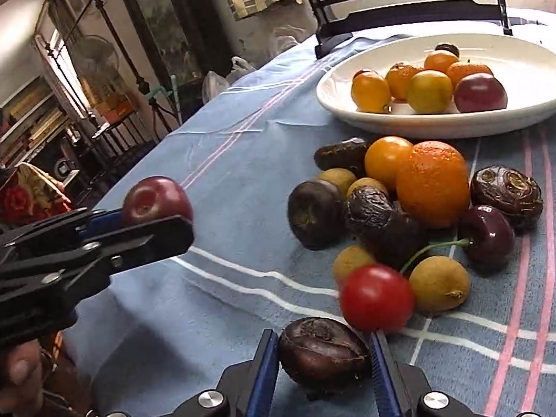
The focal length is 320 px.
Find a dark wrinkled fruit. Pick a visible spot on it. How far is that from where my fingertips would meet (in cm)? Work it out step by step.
Where the fingertips would meet: pixel (327, 346), depth ≈ 12.9 cm
Dark wrinkled fruit: pixel (322, 355), depth ≈ 10.5 cm
Forward = object depth - fingertip depth = 10.5 - 12.9 = -2.4 cm
Right of the fingertips ≈ -0.2 cm
Down from the fingertips ≈ -0.4 cm
Distance = √(forward² + right² + down²) = √((-2.4)² + (-0.2)² + (-0.4)²) = 2.4 cm
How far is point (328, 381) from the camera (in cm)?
10.2
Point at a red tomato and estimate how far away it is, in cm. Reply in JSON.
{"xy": [376, 298], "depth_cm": 12.1}
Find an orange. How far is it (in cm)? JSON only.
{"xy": [433, 183], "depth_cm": 14.3}
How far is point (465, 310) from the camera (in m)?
0.133
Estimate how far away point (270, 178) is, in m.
0.261
